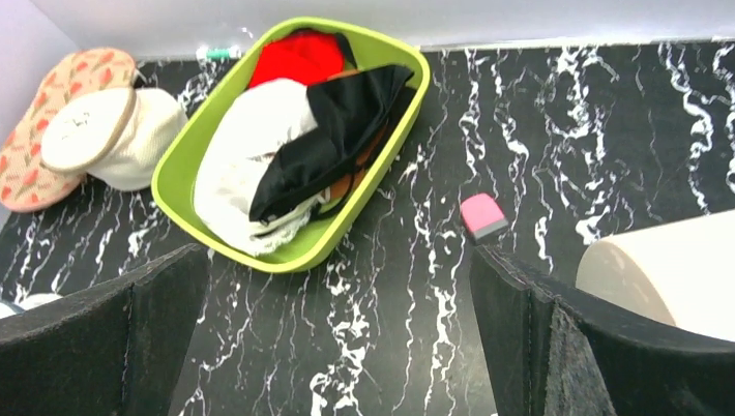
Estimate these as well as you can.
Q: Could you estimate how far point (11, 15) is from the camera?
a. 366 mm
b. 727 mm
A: b. 727 mm
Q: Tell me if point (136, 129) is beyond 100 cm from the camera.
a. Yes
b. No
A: b. No
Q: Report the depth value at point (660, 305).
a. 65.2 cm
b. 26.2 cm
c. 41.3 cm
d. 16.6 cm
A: b. 26.2 cm
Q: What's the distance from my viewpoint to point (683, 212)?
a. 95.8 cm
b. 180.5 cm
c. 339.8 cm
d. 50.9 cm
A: d. 50.9 cm
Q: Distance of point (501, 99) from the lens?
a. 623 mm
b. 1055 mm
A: a. 623 mm
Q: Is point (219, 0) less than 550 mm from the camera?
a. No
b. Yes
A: a. No
